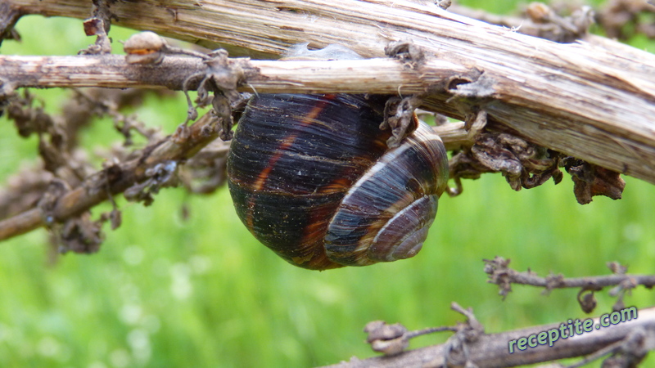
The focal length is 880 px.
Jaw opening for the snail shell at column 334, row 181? 3.6cm
